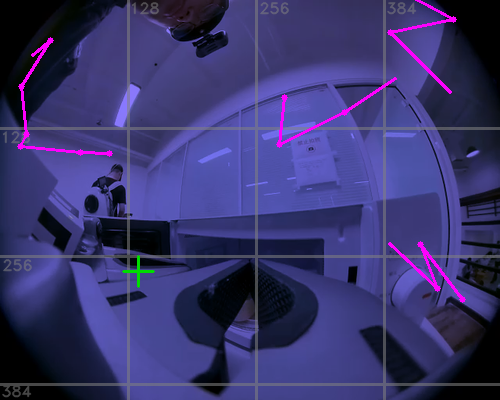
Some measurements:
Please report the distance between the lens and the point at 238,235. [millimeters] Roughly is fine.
155
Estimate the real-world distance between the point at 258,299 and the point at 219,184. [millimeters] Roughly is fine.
1277
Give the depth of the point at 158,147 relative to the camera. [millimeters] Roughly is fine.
2491
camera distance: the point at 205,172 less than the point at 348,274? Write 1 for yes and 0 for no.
0
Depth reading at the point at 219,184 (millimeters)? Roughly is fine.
1280
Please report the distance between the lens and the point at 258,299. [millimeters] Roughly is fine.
81
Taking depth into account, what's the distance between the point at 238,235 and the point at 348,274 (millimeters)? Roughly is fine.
138
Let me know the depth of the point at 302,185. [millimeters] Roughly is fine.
879
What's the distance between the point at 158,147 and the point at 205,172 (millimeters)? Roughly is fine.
2359
